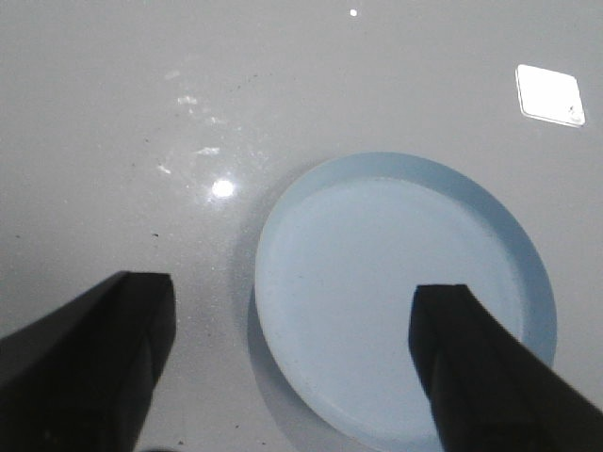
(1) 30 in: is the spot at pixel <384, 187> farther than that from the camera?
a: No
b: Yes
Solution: a
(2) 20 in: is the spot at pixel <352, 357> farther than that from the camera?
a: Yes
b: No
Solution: b
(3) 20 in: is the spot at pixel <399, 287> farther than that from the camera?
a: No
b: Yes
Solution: a
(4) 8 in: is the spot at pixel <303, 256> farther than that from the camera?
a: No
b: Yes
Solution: b
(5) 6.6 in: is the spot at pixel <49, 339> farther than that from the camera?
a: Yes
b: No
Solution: b
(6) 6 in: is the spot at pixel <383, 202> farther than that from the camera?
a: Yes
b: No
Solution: a
